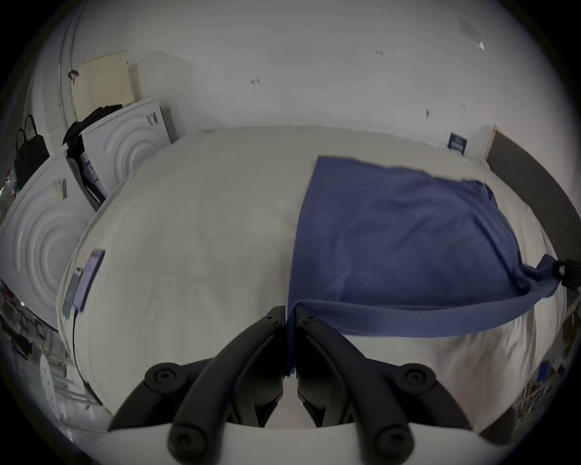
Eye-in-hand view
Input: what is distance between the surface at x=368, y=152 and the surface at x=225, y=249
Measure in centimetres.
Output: ~42.9 cm
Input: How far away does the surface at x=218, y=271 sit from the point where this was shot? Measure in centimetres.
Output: ~20.2 cm
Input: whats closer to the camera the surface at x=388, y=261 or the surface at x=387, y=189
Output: the surface at x=388, y=261
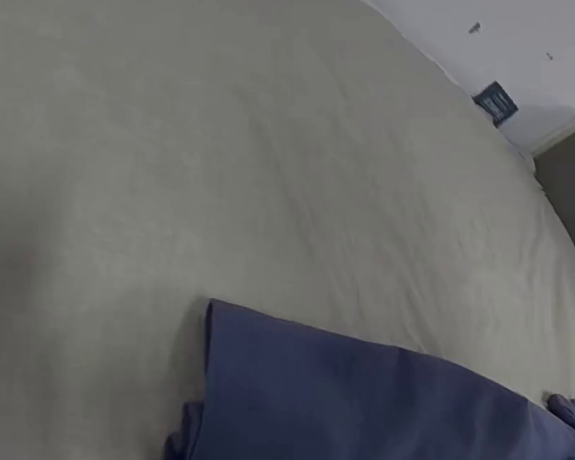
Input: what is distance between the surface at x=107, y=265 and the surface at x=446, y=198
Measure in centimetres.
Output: ~34.0 cm
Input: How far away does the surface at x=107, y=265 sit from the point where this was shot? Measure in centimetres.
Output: ~14.3 cm
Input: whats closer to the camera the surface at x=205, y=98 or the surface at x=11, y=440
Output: the surface at x=11, y=440
